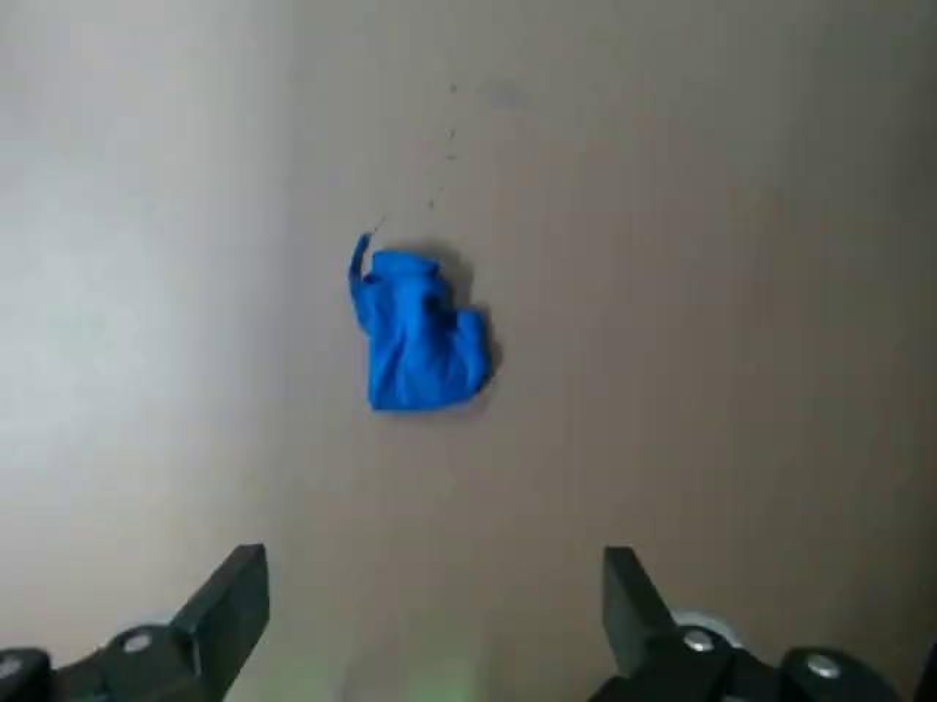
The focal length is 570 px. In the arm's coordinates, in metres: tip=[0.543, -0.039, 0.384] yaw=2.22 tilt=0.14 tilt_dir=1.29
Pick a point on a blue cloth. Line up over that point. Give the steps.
Blue cloth: pixel (428, 347)
Spot straight below the gripper: (428, 328)
Gap right in the picture ≈ 0.000 m
Gap up in the picture ≈ -0.016 m
Picture right, in the arm's axes = (cos(yaw), sin(yaw)) = (cos(2.22), sin(2.22)) = (-0.605, 0.797)
Picture up, in the arm's axes = (-sin(yaw), cos(yaw)) = (-0.797, -0.605)
Move = gap right × picture right + gap up × picture up = 0.000 × (-0.605, 0.797) + (-0.016) × (-0.797, -0.605) = (0.013, 0.010) m
Goal = tip + move = (0.543, -0.039) + (0.013, 0.010) = (0.556, -0.029) m
Length of the move = √(0.013² + 0.010²) = 0.016 m
Already lined up (within 0.02 m)? 0.016 < 0.02, so yes
